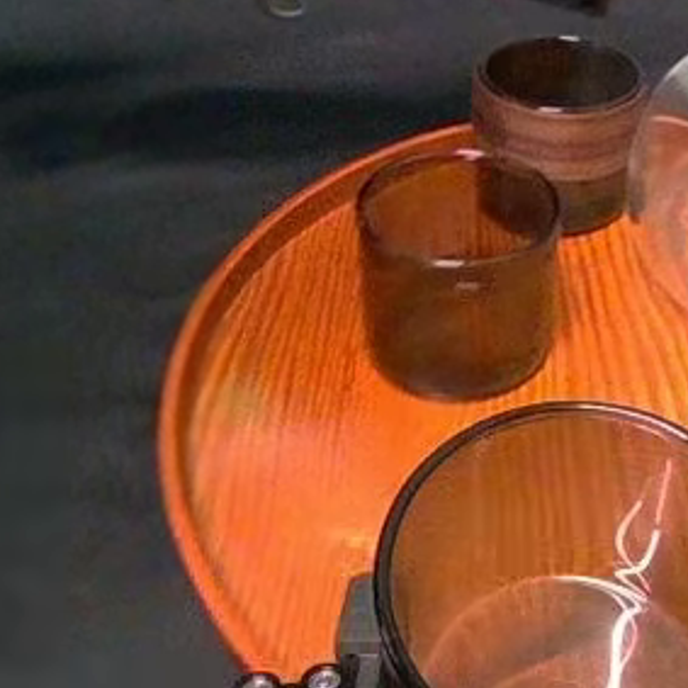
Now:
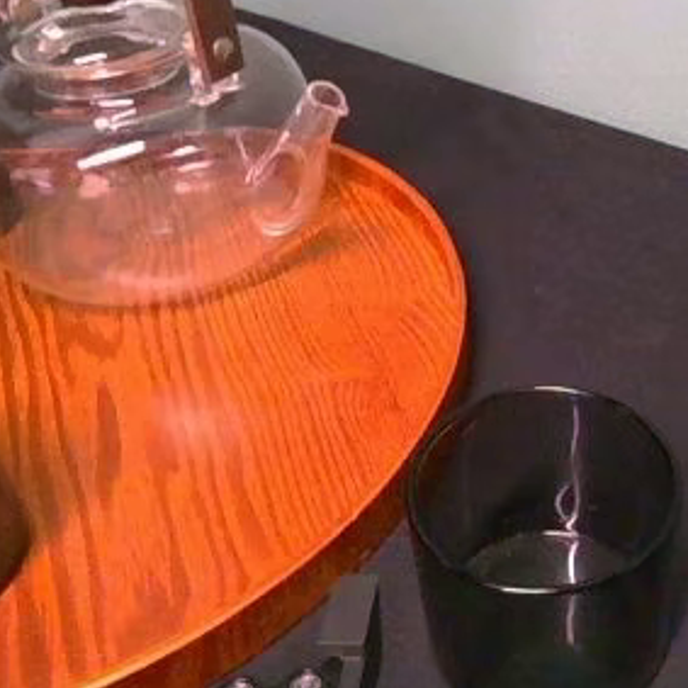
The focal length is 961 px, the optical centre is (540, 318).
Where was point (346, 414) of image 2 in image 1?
out of view
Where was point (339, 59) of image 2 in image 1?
out of view
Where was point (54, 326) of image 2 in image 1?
out of view
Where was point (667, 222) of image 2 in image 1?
out of view
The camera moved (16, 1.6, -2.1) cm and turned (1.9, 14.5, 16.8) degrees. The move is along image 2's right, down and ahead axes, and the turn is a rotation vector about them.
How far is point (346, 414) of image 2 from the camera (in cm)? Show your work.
Same point in image 1: out of view, so can't triangulate
Depth ≈ 32.8 cm
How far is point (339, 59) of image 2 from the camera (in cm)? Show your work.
Same point in image 1: out of view, so can't triangulate
Depth ≈ 58.7 cm
